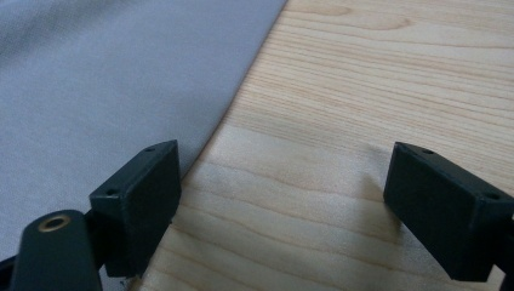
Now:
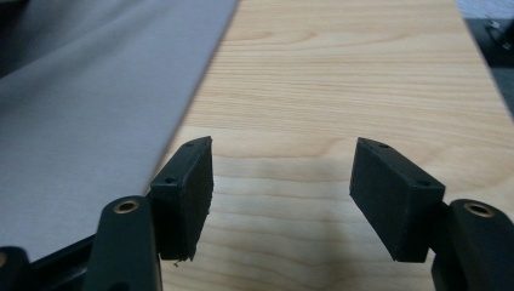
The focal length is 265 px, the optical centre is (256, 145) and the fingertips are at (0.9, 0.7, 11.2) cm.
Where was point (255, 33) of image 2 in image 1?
[330, 6]
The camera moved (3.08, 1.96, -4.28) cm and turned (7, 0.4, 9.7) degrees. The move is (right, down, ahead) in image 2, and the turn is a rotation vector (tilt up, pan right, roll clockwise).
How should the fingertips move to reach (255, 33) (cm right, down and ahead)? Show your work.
In image 1: (330, 6)
Lens distortion: small
With the camera's turn undone = (330, 6) rotated by (-7, -0.4, -9.7) degrees = (304, 36)
Parallax in x = 304 − 255 = 49 px
Pixels from centre = 304 − 256 = 48 px
Depth = (focal length × move right − pixels from centre × move ahead) ÷ parallax = (265 × 3.08 − 48 × (-4.28)) ÷ 49 = (816.2 − (-205.44)) ÷ 49 = 1021.64 ÷ 49 = 20.8 cm
Right of the camera = (x − centre x) × depth ÷ focal length = (255 − 256) × 20.8 ÷ 265 = -0.1 cm
Down from the camera = (y − centre y) × depth ÷ focal length = (33 − 145) × 20.8 ÷ 265 = -8.8 cm
Offset = (right, down, depth) − fingertips = (-0.1, -8.8, 20.8) − (0.9, 0.7, 11.2) = (-1.0, -9.5, 9.6) cm
Between the fingers? no
